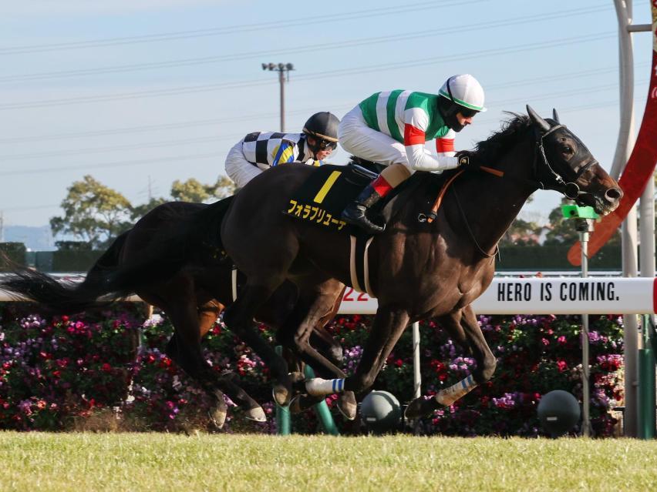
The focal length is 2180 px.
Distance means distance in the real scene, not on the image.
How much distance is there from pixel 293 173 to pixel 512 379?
340 cm

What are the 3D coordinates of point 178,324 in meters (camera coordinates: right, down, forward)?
(-0.91, 0.48, 13.19)

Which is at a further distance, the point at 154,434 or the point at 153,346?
the point at 153,346

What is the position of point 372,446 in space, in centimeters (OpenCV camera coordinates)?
(22, 100, 1088)

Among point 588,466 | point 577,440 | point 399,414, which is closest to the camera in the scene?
point 588,466

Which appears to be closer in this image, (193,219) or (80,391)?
(193,219)

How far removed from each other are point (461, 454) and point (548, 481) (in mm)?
1653

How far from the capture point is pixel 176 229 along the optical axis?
515 inches

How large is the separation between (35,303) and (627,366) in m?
3.96

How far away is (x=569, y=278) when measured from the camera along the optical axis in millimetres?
14340

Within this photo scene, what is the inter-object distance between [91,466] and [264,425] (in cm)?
564

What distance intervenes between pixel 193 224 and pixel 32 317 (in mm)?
3399

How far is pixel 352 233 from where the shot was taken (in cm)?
1097

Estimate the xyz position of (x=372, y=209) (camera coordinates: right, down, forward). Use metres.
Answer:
(0.22, -0.18, 10.84)

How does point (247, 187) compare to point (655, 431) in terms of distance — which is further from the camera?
point (655, 431)

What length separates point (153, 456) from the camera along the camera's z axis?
33.3ft

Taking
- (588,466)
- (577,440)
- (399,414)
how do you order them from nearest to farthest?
(588,466), (577,440), (399,414)

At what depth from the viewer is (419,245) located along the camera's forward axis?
10684 millimetres

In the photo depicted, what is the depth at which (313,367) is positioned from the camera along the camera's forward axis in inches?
472

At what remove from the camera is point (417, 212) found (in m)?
10.8

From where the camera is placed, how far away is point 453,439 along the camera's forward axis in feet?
40.3

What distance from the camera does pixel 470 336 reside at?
1139 centimetres

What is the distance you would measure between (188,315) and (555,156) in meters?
3.41
